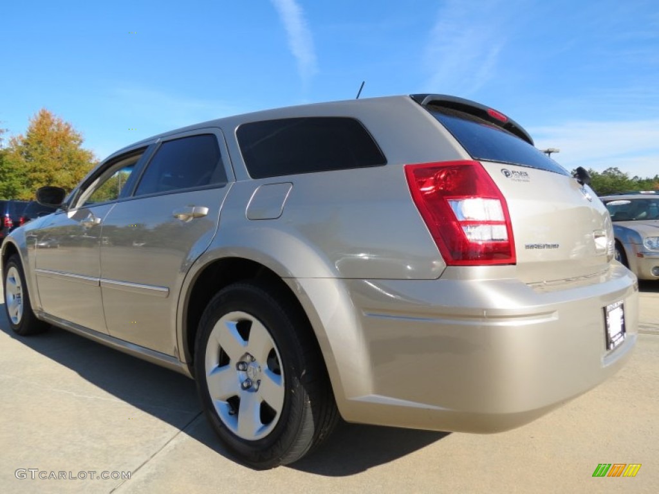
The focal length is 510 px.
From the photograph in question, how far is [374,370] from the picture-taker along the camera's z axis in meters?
1.91

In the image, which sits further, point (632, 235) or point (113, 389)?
point (632, 235)

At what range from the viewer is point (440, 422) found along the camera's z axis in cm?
185

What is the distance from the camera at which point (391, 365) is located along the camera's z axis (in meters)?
1.87

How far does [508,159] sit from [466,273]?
70 centimetres

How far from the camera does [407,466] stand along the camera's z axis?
7.62 ft

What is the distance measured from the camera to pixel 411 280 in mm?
1831

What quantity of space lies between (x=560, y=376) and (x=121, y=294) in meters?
2.46

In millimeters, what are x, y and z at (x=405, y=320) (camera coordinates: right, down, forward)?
(275, 263, 1825)

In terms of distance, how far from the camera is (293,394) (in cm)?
209

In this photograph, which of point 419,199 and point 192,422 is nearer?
point 419,199

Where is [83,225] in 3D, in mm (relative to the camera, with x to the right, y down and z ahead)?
(-1723, -151, 3551)

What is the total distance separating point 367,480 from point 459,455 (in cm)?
50

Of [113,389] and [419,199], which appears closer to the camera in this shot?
[419,199]

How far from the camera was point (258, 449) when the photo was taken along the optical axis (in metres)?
2.23

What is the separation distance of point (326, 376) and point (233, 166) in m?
1.20

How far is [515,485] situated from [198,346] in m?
1.58

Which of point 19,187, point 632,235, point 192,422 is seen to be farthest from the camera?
point 19,187

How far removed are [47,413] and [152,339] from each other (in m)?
0.76

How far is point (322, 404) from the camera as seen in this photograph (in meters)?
2.11

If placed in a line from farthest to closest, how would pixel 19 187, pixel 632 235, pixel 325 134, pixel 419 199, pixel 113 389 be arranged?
pixel 19 187, pixel 632 235, pixel 113 389, pixel 325 134, pixel 419 199

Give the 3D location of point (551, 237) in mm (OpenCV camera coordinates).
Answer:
(895, -40, 2037)

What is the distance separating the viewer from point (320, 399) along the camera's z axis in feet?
6.86
